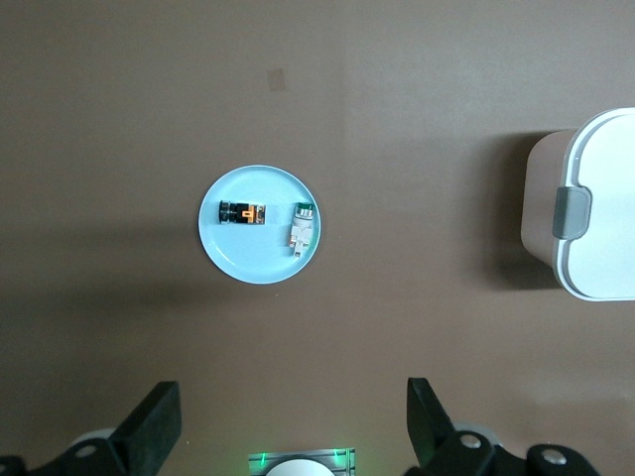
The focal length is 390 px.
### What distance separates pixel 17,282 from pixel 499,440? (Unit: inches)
The distance is about 34.6 in.

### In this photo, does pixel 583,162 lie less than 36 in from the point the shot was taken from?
yes

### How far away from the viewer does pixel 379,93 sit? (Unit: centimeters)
About 56.2 cm.

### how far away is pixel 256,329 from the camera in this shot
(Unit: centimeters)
Roughly 64.1 cm from the viewpoint.

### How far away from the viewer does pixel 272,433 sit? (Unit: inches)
The camera is 27.2 in from pixel 272,433.

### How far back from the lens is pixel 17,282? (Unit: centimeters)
That's 60.4 cm.

